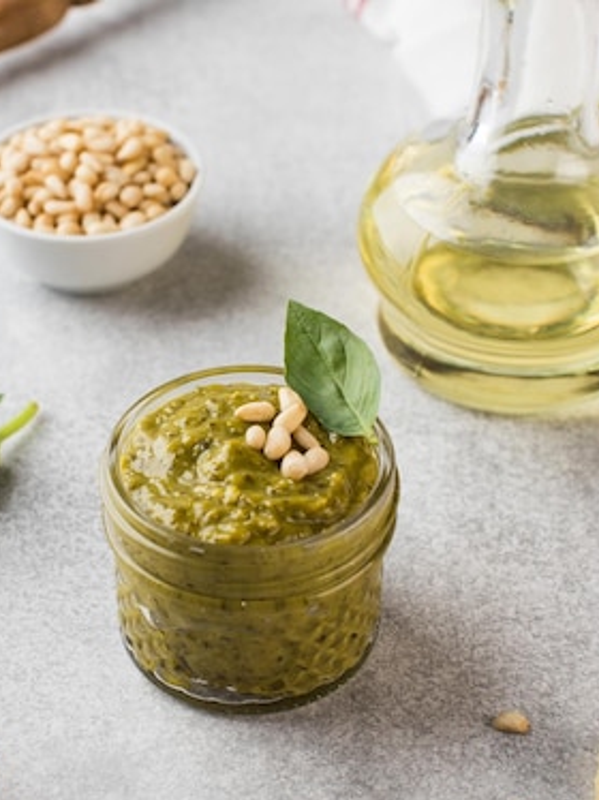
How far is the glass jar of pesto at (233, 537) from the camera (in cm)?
61.8
